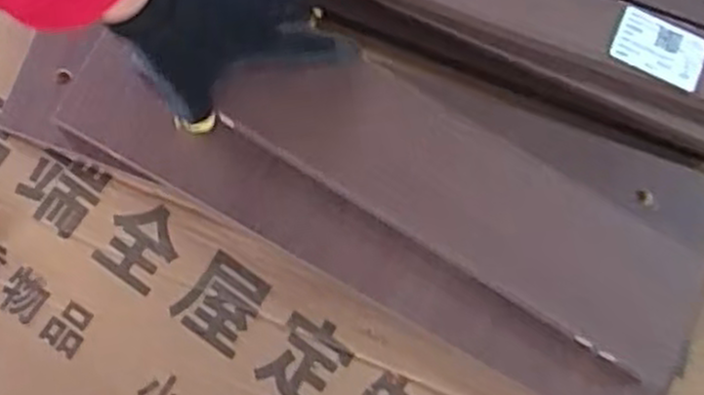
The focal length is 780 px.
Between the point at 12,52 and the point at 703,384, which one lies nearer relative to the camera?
the point at 12,52

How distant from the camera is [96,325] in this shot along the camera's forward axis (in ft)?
1.74

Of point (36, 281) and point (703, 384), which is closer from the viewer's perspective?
point (36, 281)

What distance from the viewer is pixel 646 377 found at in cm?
56.0

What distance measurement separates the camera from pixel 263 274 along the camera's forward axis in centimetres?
55.9

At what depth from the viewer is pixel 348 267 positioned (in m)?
0.55

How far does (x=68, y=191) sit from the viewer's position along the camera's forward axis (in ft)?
1.75

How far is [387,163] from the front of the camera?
1.789 ft

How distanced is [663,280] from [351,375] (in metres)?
0.21

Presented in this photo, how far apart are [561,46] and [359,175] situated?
0.17 metres

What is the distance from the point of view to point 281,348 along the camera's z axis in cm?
55.7

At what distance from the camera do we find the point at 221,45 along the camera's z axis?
0.46 meters

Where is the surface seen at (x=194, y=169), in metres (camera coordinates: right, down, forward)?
(-0.109, -0.019, 0.531)

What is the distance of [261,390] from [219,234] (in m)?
0.11

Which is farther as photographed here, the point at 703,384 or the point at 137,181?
the point at 703,384

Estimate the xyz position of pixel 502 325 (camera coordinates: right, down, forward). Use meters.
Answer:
(0.091, 0.080, 0.562)

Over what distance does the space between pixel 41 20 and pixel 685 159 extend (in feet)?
1.56

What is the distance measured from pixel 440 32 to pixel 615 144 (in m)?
0.15

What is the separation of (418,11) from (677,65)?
17.6 centimetres

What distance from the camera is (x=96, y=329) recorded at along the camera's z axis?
1.734 feet

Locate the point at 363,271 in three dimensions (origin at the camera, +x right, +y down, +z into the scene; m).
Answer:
(0.003, 0.048, 0.552)
